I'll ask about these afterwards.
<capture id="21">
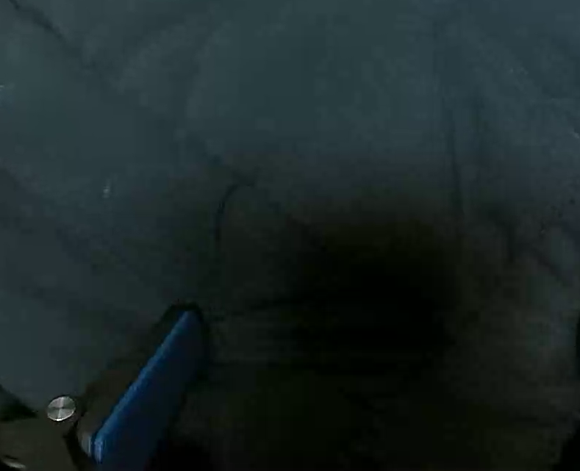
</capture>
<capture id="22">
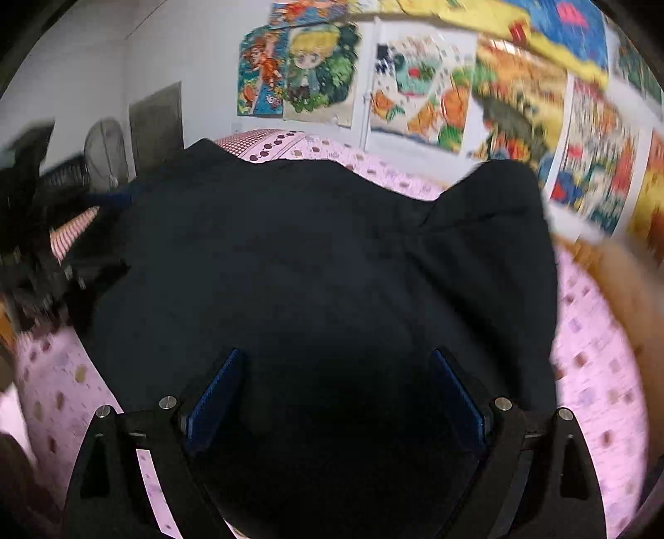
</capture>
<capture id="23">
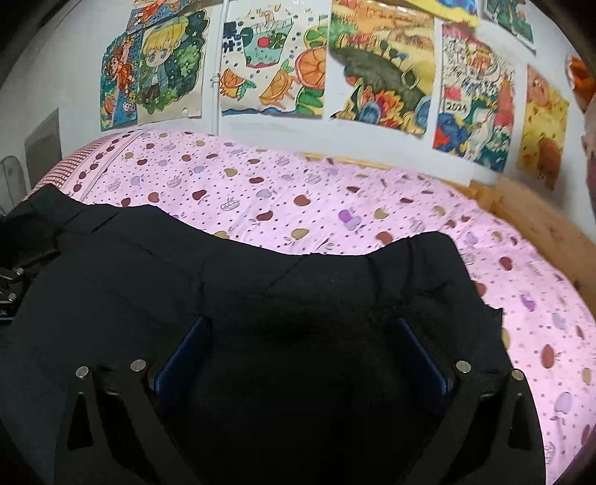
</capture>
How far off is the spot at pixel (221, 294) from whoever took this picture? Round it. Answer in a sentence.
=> The camera sees the spot at pixel (221, 294) at a depth of 0.13 metres.
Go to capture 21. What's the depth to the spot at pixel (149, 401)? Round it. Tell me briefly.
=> The depth of the spot at pixel (149, 401) is 0.08 metres.
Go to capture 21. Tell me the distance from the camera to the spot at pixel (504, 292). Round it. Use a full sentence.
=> The distance from the camera to the spot at pixel (504, 292) comes out to 0.09 metres.
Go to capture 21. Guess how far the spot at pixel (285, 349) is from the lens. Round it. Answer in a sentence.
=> The distance from the camera to the spot at pixel (285, 349) is 0.10 metres.
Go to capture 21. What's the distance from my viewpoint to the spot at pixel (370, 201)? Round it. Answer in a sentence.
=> The spot at pixel (370, 201) appears at a camera distance of 0.10 metres.
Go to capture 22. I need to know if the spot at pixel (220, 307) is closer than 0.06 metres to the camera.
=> No
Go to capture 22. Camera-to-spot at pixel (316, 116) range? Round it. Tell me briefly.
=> The depth of the spot at pixel (316, 116) is 0.67 metres.
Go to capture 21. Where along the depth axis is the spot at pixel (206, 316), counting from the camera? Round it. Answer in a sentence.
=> The estimated depth of the spot at pixel (206, 316) from the camera is 0.10 metres.
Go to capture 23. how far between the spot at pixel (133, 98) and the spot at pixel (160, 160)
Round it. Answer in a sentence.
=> Measured in 3D, the distance from the spot at pixel (133, 98) to the spot at pixel (160, 160) is 0.48 metres.
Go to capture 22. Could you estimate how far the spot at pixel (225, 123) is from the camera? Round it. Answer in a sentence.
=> The scene depth at the spot at pixel (225, 123) is 0.84 metres.
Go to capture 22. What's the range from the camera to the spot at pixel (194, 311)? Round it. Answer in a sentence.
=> The spot at pixel (194, 311) is at a depth of 0.13 metres.
